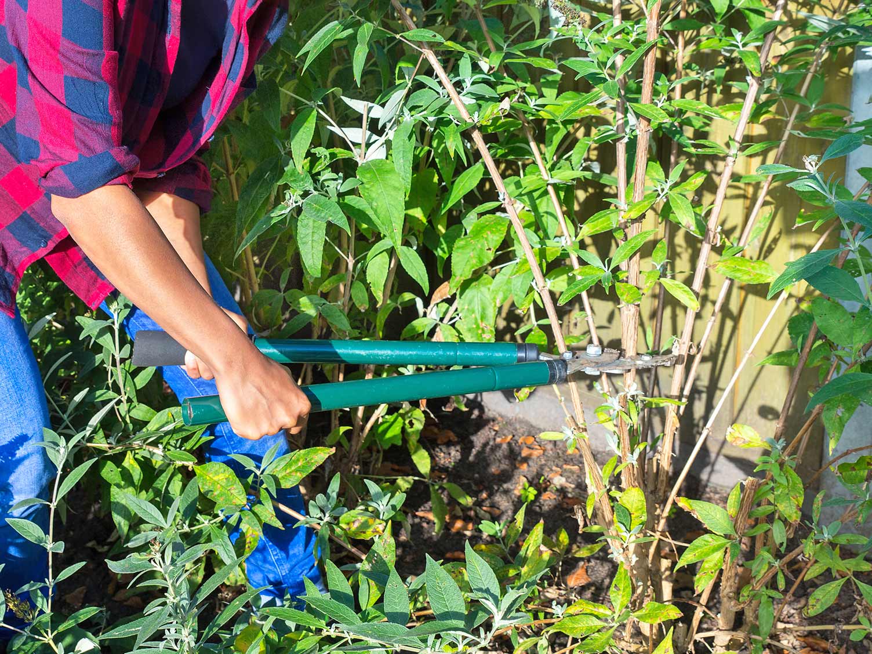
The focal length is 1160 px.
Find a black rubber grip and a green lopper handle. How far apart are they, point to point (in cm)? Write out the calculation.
Black rubber grip: pixel (157, 349), depth ≈ 119.8 cm
Green lopper handle: pixel (349, 351), depth ≈ 124.1 cm
Gap across the image ≈ 19.5 cm
Depth gap = 124.1 − 119.8 = 4.3 cm
Straight-line distance = √(gap across the image² + depth gap²) = √(19.5² + 4.3²) = 20.0 cm
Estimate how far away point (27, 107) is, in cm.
105.3
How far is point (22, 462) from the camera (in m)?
1.298
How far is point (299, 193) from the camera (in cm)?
133.9
